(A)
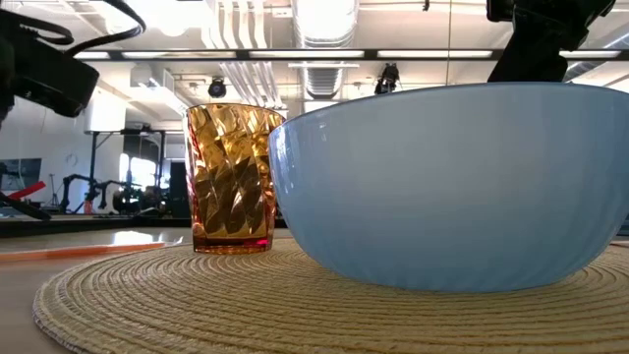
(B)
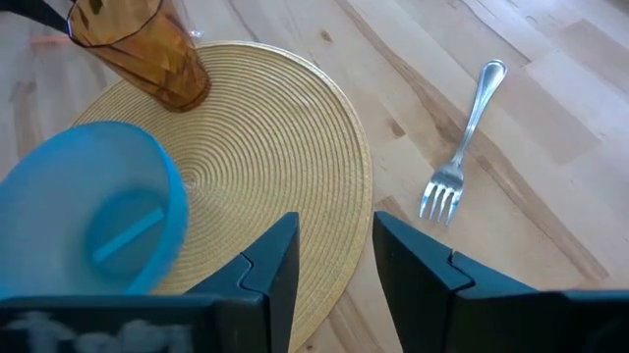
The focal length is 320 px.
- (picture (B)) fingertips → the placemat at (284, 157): 208 millimetres
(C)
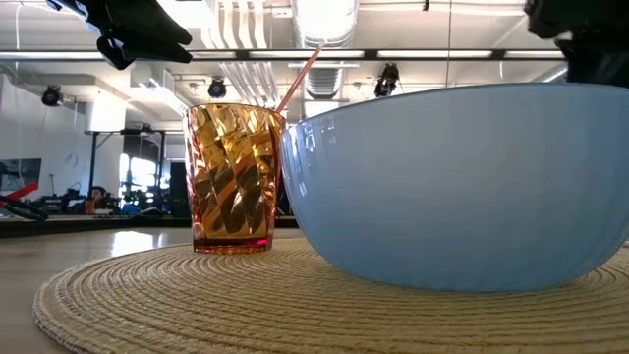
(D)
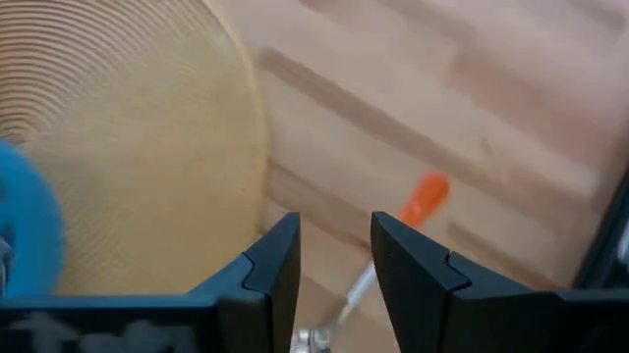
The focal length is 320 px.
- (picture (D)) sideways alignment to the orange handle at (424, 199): right by 68 millimetres
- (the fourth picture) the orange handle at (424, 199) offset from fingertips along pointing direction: 110 millimetres
